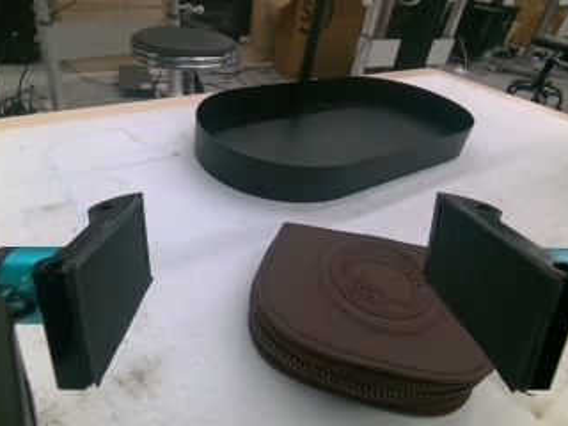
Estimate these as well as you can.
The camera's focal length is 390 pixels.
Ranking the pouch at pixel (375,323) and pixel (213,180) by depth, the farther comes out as pixel (213,180).
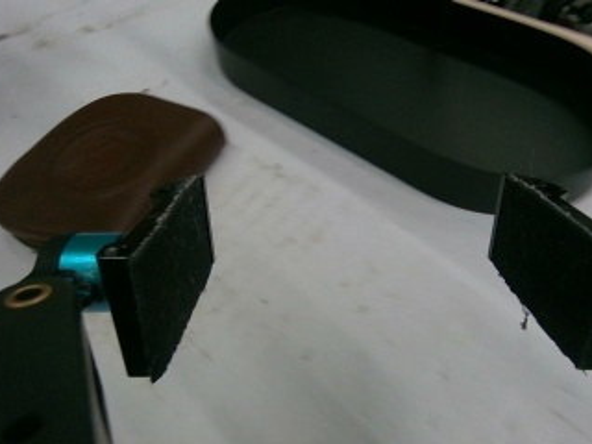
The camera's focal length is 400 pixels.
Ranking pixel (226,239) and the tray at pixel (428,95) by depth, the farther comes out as the tray at pixel (428,95).
